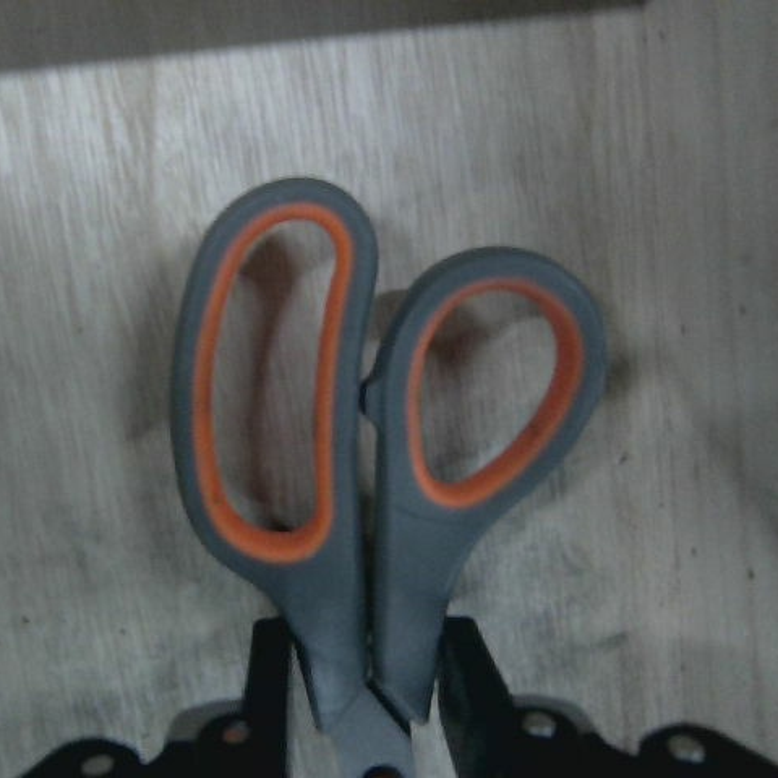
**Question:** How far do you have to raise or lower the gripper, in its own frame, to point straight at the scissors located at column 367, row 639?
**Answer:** up by 1.2 cm

